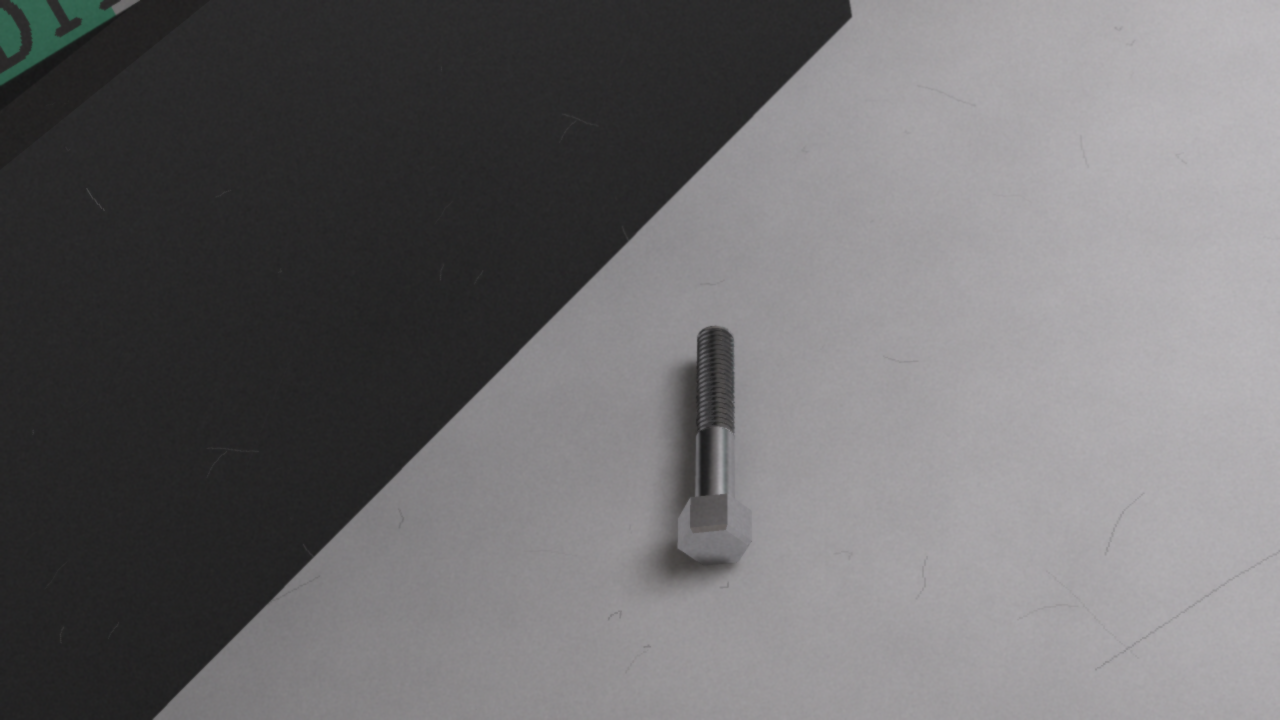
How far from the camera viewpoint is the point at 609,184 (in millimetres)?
404

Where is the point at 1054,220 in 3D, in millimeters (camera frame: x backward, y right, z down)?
(-394, 89, -30)

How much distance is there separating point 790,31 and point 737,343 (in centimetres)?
8.7

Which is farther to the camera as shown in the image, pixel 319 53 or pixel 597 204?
pixel 597 204

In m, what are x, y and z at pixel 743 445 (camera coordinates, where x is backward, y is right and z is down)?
(-0.372, 0.021, 0.017)

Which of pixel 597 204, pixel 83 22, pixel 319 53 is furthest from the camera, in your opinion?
pixel 597 204

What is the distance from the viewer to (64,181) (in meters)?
0.295

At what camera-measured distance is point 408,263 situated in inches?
14.34

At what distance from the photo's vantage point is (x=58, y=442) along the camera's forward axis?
1.032 ft

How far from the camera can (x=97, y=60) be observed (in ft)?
0.978

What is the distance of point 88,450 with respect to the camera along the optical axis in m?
0.320

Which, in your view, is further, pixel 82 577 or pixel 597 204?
pixel 597 204

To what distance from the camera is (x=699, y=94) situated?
41.6 cm

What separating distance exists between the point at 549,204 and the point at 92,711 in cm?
13.7

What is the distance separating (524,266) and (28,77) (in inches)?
7.51

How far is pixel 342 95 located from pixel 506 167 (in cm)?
5.1

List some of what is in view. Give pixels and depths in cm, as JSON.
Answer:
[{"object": "bolt", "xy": [714, 501], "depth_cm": 34.9}]

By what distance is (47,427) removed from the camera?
0.311 meters
